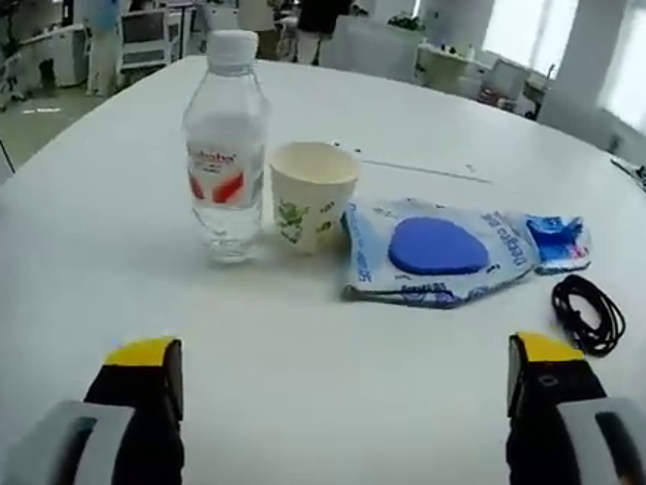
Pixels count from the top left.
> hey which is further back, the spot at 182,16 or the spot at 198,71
the spot at 182,16
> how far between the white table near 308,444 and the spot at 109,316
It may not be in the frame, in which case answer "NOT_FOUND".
about 16.8 centimetres
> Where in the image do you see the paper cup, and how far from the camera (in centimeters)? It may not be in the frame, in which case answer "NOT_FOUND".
310,196, 22.6 centimetres
